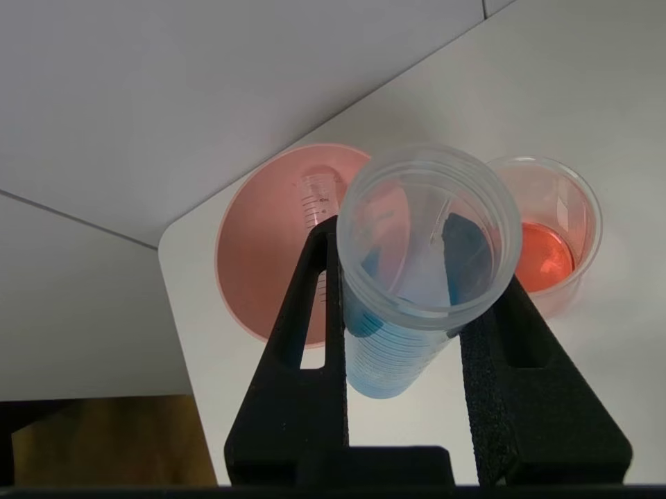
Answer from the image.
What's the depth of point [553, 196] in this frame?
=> It's about 0.262 m away.
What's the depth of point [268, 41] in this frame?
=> It's about 0.332 m away.
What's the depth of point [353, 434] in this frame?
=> It's about 0.347 m away.
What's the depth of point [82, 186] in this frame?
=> It's about 0.383 m away.
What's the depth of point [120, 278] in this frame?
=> It's about 0.524 m away.
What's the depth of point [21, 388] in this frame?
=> It's about 0.675 m away.
